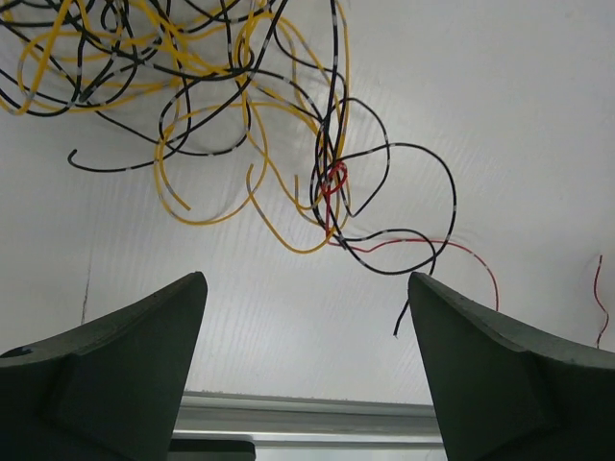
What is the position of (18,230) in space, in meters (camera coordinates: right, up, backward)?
(-0.150, 0.003, -0.192)

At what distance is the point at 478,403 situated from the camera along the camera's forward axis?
0.089 meters

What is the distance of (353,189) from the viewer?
0.226 meters

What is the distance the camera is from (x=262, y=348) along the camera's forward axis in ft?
0.868

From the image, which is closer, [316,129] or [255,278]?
[316,129]

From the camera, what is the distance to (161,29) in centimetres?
16.7

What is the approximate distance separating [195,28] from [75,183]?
0.318ft

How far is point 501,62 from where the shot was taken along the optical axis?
21.2 cm

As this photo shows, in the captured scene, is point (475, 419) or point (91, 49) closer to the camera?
point (475, 419)

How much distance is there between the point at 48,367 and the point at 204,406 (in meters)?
0.244

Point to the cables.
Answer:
[332,181]

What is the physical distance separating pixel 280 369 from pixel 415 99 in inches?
8.03

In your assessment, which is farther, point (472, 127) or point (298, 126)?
point (472, 127)

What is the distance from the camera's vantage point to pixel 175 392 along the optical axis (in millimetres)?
117

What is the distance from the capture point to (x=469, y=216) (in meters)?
0.255

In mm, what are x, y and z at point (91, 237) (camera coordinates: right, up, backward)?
(-118, -1, -203)

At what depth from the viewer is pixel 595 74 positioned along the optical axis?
229 millimetres

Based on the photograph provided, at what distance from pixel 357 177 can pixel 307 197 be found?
3.2 centimetres
